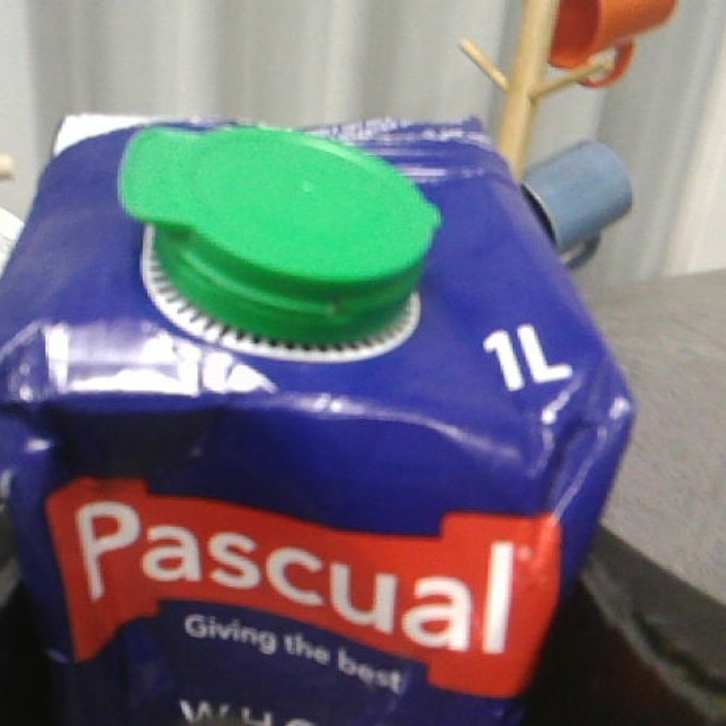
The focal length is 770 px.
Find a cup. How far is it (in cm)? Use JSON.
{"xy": [577, 192], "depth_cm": 54.7}
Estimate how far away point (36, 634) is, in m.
0.084
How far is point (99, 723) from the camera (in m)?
0.086
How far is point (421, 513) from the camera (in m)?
0.068
